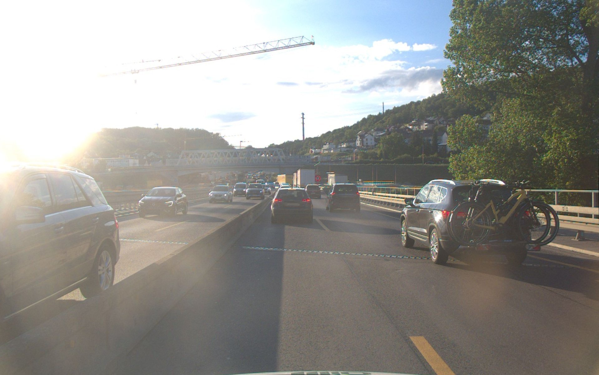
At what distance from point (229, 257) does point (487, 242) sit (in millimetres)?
5282

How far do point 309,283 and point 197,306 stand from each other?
2.10 metres

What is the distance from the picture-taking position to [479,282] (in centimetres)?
796

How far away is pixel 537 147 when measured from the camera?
3787cm

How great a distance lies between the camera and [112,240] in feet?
23.5

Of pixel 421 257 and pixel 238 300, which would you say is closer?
pixel 238 300

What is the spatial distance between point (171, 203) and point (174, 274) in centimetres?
2013

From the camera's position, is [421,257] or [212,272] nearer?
[212,272]

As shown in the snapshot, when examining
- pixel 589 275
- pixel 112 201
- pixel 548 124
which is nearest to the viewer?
pixel 112 201

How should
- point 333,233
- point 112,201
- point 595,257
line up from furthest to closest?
point 333,233, point 595,257, point 112,201

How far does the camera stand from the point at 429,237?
10483 mm

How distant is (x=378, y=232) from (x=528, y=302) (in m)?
9.56

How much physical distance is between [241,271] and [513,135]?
3887 centimetres

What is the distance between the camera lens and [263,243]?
1346 cm

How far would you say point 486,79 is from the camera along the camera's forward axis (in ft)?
140

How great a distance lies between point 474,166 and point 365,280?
3627cm

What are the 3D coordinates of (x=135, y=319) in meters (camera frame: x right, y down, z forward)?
(-1.63, 1.24, 4.85)

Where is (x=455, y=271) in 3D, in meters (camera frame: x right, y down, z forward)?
(2.67, 1.46, 8.90)

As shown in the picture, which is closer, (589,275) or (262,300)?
(262,300)

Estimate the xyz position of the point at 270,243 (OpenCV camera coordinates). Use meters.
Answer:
(-0.90, 1.50, 13.46)

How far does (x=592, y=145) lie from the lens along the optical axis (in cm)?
3317

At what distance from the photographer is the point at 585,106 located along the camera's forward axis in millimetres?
37789

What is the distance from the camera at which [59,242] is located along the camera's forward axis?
544 cm
